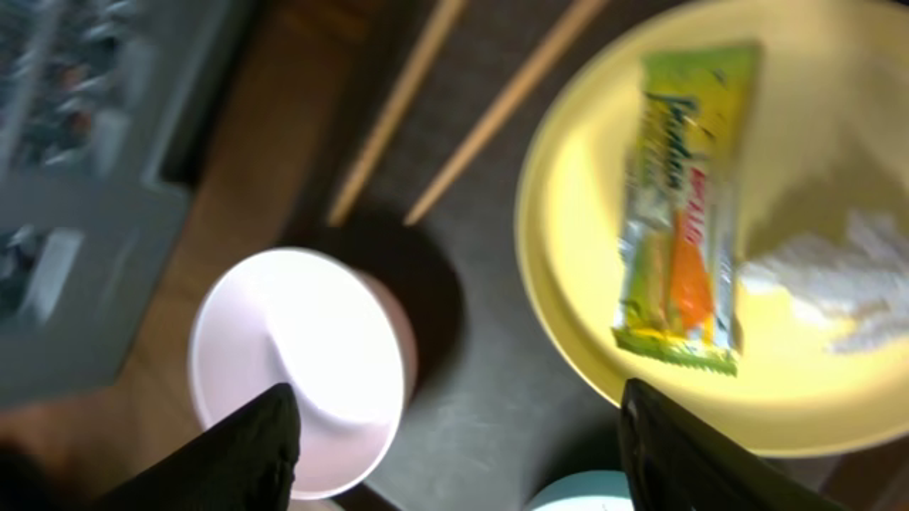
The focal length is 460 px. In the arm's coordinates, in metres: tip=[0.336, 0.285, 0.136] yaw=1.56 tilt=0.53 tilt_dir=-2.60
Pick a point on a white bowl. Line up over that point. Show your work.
White bowl: pixel (301, 321)
Going straight down, the gripper lands at: (535, 327)
Error right in the picture ≈ -0.131 m
Error up in the picture ≈ -0.001 m
Picture right, in the arm's axes = (cos(yaw), sin(yaw)) = (cos(1.56), sin(1.56)) = (0.011, 1.000)
Picture up, in the arm's axes = (-sin(yaw), cos(yaw)) = (-1.000, 0.011)
Move = error right * picture right + error up * picture up = -0.131 * (0.011, 1.000) + (-0.001) * (-1.000, 0.011) = (0.000, -0.131) m
Goal = tip + move = (0.336, 0.285) + (0.000, -0.131) = (0.336, 0.154) m
Length of the move = sqrt(0.000^2 + (-0.131)^2) = 0.131 m
Lined up to begin with (within 0.02 m)? 0.131 >= 0.02, so no
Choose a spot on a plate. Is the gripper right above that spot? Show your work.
Plate: pixel (813, 403)
Going straight down, the gripper lands at: (535, 327)
Error right in the picture ≈ 0.115 m
Error up in the picture ≈ -0.026 m
Picture right, in the arm's axes = (cos(yaw), sin(yaw)) = (cos(1.56), sin(1.56)) = (0.011, 1.000)
Picture up, in the arm's axes = (-sin(yaw), cos(yaw)) = (-1.000, 0.011)
Move = error right * picture right + error up * picture up = 0.115 * (0.011, 1.000) + (-0.026) * (-1.000, 0.011) = (0.027, 0.115) m
Goal = tip + move = (0.336, 0.285) + (0.027, 0.115) = (0.363, 0.400) m
Length of the move = sqrt(0.027^2 + 0.115^2) = 0.118 m
Lined up (within 0.02 m)? 0.118 >= 0.02, so no
